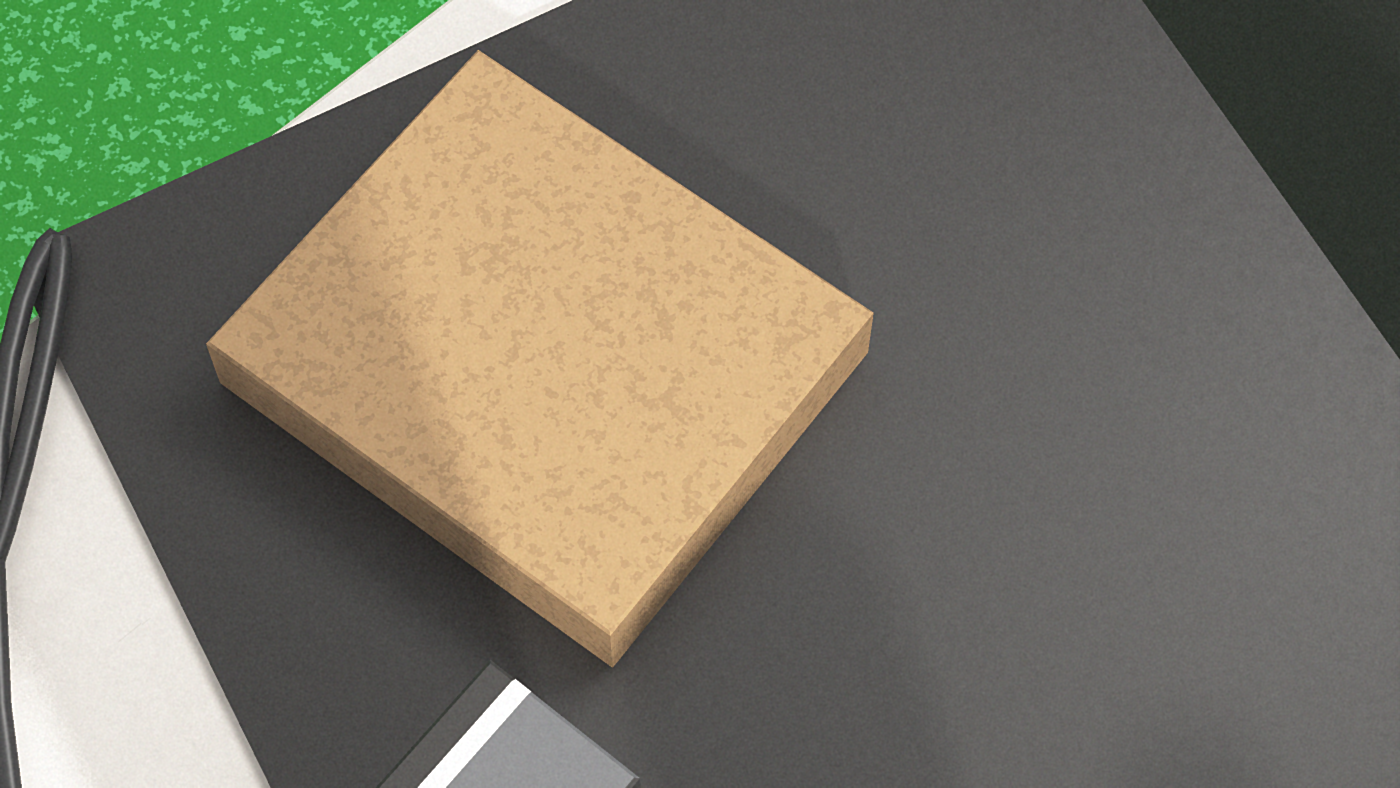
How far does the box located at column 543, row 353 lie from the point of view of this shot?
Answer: Estimated at 72.0 cm.
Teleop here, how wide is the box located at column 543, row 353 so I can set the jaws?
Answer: Maybe 13.7 cm.
